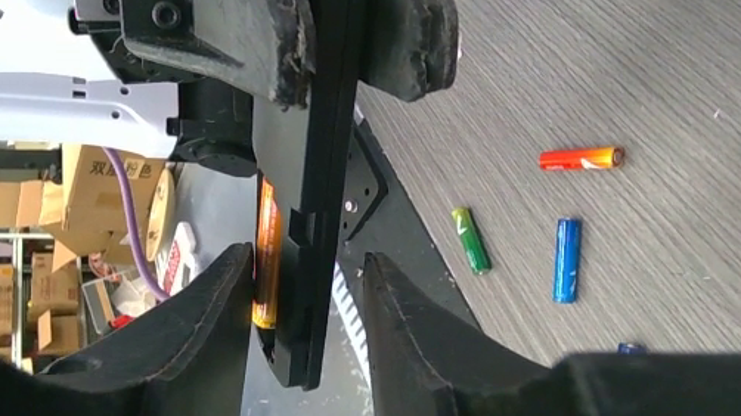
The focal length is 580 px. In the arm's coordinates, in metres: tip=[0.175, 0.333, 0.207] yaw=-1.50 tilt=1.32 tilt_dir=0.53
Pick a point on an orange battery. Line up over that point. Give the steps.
Orange battery: pixel (267, 257)
Where the gripper would land: (701, 269)
Error right in the picture ≈ 0.011 m, ignoring height (the point only appears left of the landing spot because of the viewpoint)
Error up in the picture ≈ -0.002 m
Picture right, in the arm's axes = (cos(yaw), sin(yaw)) = (cos(-1.50), sin(-1.50)) = (0.071, -0.997)
Picture up, in the arm's axes = (-sin(yaw), cos(yaw)) = (0.997, 0.071)
Move = error right × picture right + error up × picture up = 0.011 × (0.071, -0.997) + (-0.002) × (0.997, 0.071) = (-0.001, -0.011) m
Target = tip + move = (0.175, 0.333) + (-0.001, -0.011) = (0.174, 0.322) m
Length of the move = √((-0.001)² + (-0.011)²) = 0.011 m
Already lined up (within 0.02 m)? 0.011 < 0.02, so yes
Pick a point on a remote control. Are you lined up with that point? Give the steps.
Remote control: pixel (329, 98)
Where the gripper would land: (701, 269)
Error right in the picture ≈ 0.052 m, ignoring height (the point only appears left of the landing spot because of the viewpoint)
Error up in the picture ≈ 0.023 m
Picture right, in the arm's axes = (cos(yaw), sin(yaw)) = (cos(-1.50), sin(-1.50)) = (0.071, -0.997)
Picture up, in the arm's axes = (-sin(yaw), cos(yaw)) = (0.997, 0.071)
Move = error right × picture right + error up × picture up = 0.052 × (0.071, -0.997) + 0.023 × (0.997, 0.071) = (0.027, -0.050) m
Target = tip + move = (0.175, 0.333) + (0.027, -0.050) = (0.202, 0.283) m
Length of the move = √(0.027² + (-0.050)²) = 0.057 m
Lined up (within 0.02 m)? 0.057 ≥ 0.02, so no
